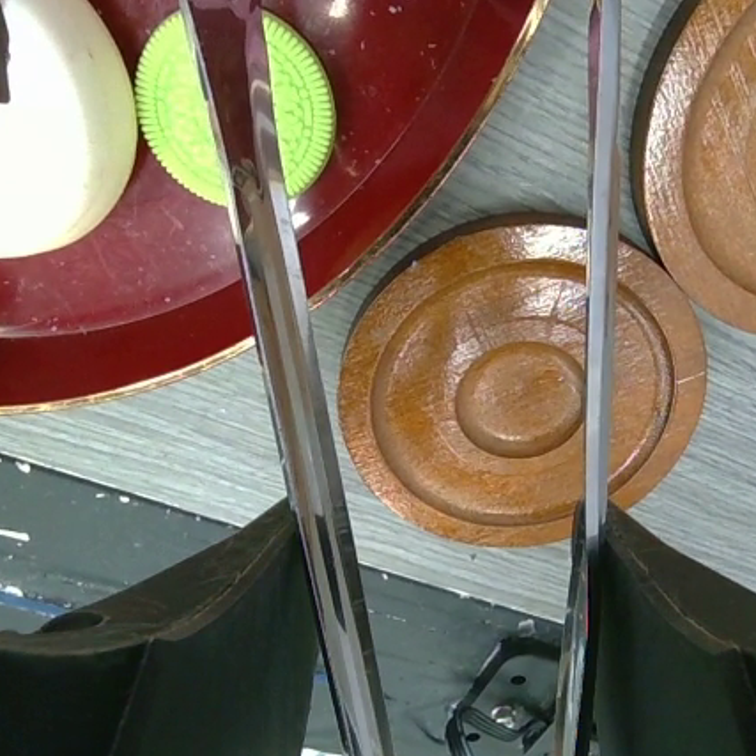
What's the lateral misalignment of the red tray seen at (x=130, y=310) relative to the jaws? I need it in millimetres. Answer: left: 88 millimetres
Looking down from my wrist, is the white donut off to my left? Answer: yes
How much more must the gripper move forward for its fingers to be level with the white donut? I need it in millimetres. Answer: around 44 millimetres
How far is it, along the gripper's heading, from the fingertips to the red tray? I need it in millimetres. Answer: around 60 millimetres
